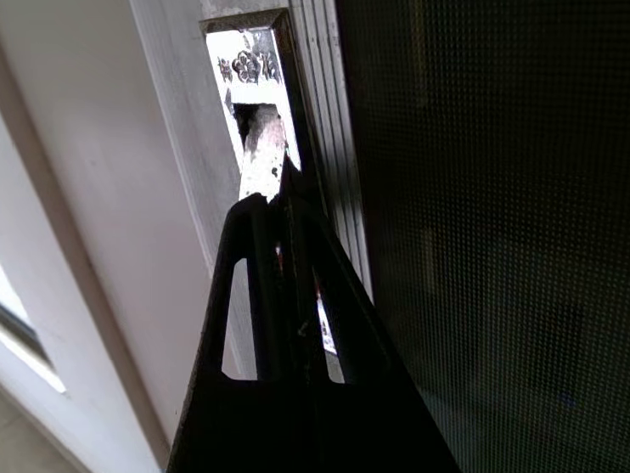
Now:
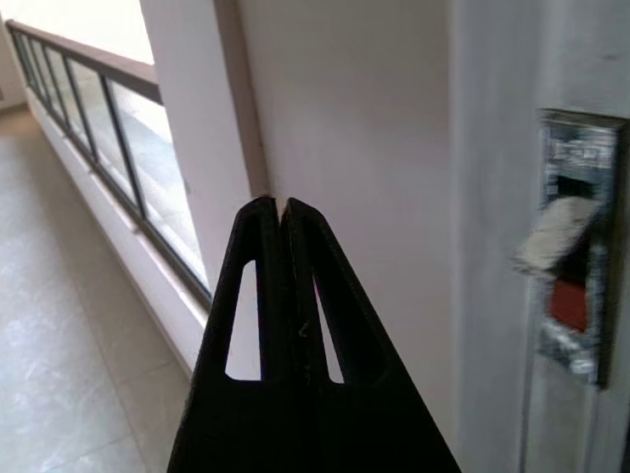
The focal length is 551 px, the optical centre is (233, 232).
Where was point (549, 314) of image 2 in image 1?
hidden
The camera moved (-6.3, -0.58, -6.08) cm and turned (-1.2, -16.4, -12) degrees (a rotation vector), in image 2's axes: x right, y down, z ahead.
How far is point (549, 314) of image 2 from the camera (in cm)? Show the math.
Same point in image 1: hidden, so can't triangulate
Depth ≈ 18.5 cm
